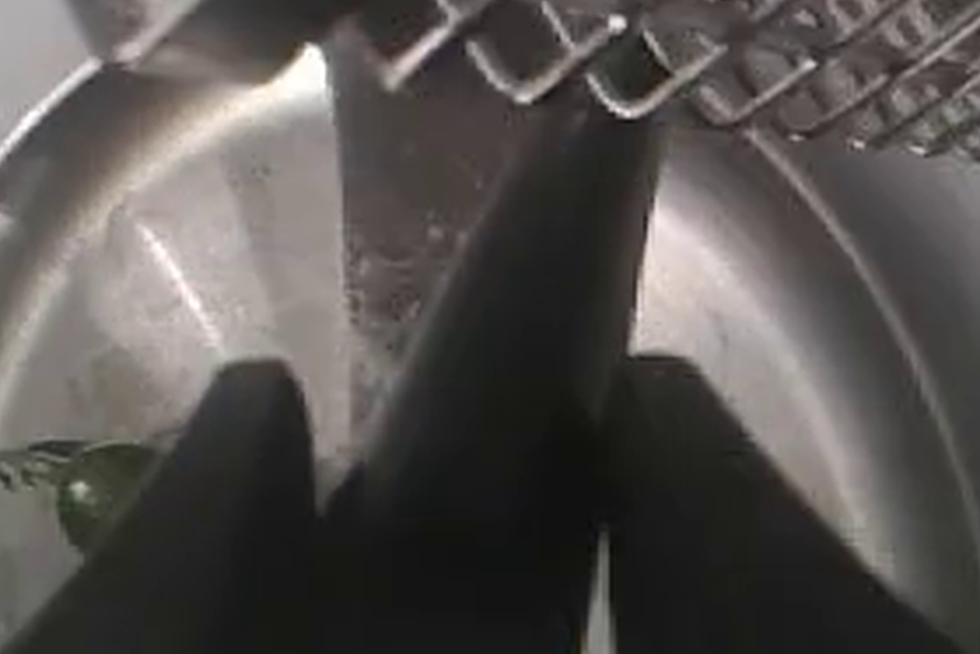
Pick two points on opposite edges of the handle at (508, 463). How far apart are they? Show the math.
True size ≈ 1.4 cm
Endpoints: (373, 442), (591, 476)
Apparent size = √((591 - 373)² + (476 - 442)²) = 221 px
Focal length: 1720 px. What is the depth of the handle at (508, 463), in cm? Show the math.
Depth = focal length · true size / apparent size = 1720 · 1.4 / 221 = 10.9 cm
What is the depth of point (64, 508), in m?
0.366
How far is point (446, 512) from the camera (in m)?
0.109
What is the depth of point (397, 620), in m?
0.106
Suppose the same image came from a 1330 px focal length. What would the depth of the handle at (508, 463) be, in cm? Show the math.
Depth = focal length · true size / apparent size = 1330 · 1.4 / 221 = 8.4 cm
